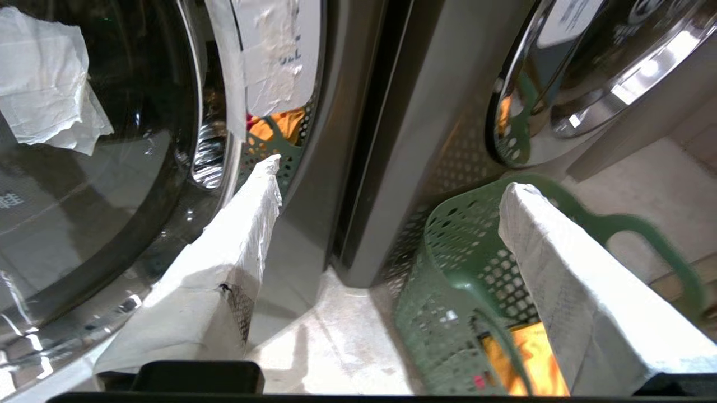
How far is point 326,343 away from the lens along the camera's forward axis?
2.096 feet

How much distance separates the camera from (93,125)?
0.551ft

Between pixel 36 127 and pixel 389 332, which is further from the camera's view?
pixel 389 332

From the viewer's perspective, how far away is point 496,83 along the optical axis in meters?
0.31

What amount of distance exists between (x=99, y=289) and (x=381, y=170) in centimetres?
26.4

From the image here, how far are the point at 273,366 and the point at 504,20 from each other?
1.909 ft

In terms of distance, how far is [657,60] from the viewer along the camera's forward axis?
1.752 ft

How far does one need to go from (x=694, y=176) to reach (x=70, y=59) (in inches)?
57.01

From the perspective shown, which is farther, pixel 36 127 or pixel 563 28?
pixel 563 28

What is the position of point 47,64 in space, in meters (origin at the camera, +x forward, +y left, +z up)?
(0.142, 0.122, 0.055)

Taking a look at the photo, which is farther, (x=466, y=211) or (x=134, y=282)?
(x=466, y=211)

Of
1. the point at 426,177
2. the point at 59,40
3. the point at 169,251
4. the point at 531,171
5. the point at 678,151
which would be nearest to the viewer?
the point at 59,40

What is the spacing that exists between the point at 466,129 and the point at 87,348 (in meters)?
0.36

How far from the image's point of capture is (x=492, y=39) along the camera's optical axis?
273 mm

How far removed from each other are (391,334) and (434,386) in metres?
0.12

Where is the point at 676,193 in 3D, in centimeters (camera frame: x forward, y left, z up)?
(102.2, -91.1, 3.0)

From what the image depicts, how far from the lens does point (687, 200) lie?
1004mm

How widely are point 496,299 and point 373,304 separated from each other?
23.3 centimetres

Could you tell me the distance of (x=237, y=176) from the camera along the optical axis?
222 mm

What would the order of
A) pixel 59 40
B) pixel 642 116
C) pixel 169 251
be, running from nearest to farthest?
pixel 59 40
pixel 169 251
pixel 642 116

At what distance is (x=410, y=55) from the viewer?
29.0 centimetres

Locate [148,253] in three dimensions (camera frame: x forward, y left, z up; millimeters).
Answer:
(243, 140, -33)

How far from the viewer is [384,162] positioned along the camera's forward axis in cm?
37.9
